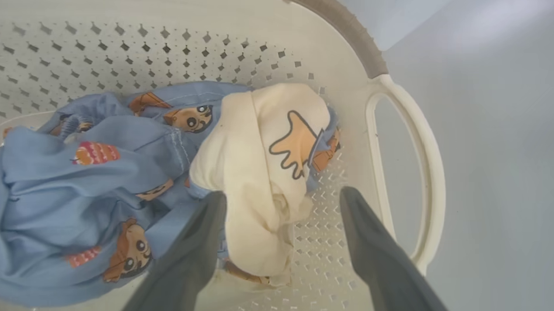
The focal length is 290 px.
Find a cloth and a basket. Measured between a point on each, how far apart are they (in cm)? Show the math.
Cloth: at (254, 158), depth ≈ 15.6 cm
Basket: at (44, 34), depth ≈ 15.3 cm
Gap in the image plane ≈ 13.8 cm
Depth gap = 15.6 - 15.3 = 0.3 cm
Straight-line distance = sqrt(gap in the image plane^2 + depth gap^2) = sqrt(13.8^2 + 0.3^2) = 13.8 cm
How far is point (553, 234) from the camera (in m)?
0.43
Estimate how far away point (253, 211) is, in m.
0.17
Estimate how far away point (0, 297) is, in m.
0.15
